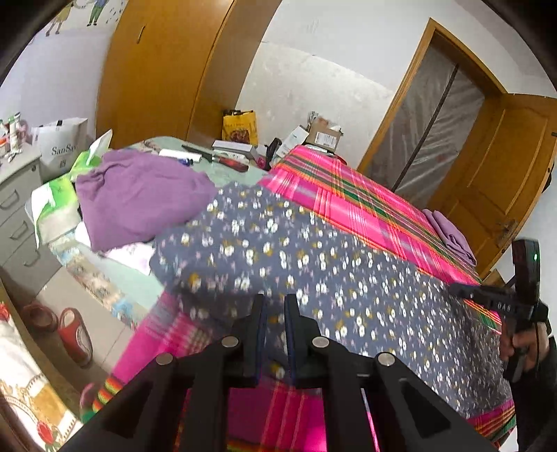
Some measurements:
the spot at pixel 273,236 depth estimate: 8 inches
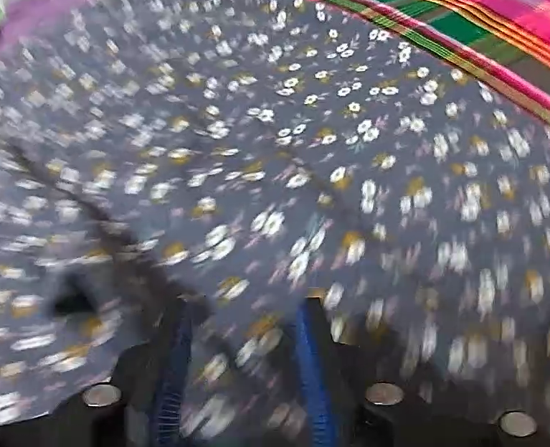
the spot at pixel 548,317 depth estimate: 6 inches
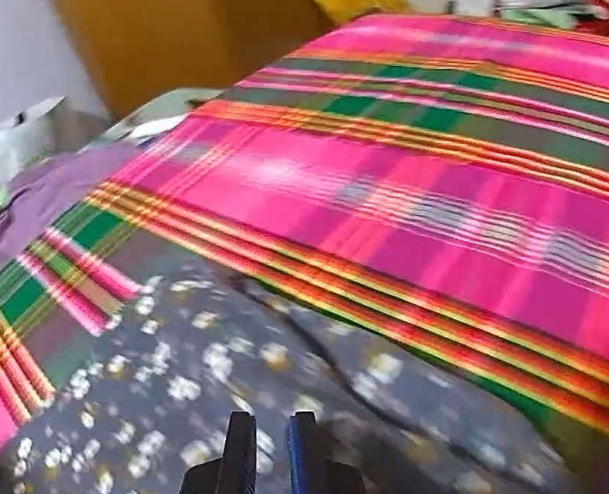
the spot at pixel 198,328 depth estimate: 7 inches
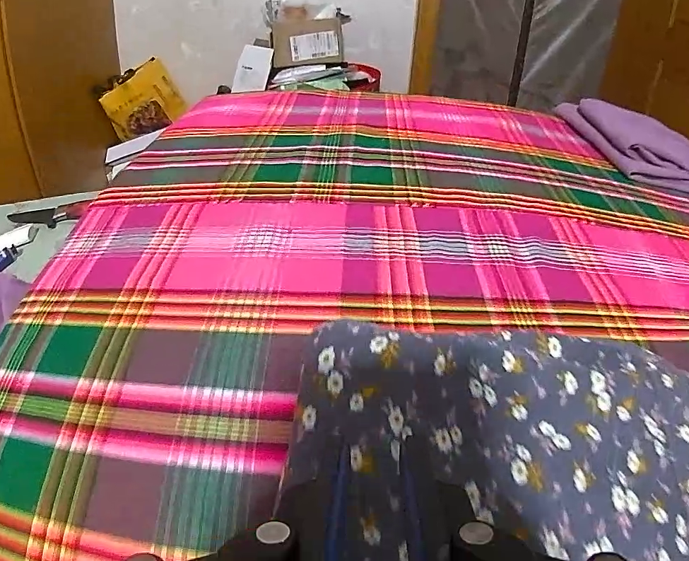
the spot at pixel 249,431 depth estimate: 7 inches
